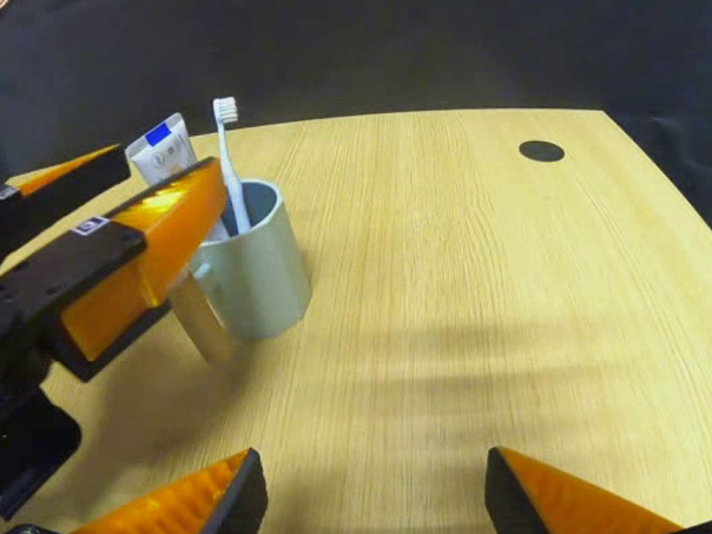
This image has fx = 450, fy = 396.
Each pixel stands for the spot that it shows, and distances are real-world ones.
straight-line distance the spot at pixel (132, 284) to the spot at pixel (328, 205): 11.4 in
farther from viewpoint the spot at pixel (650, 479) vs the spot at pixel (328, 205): the spot at pixel (328, 205)
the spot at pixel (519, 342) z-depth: 10.4 in
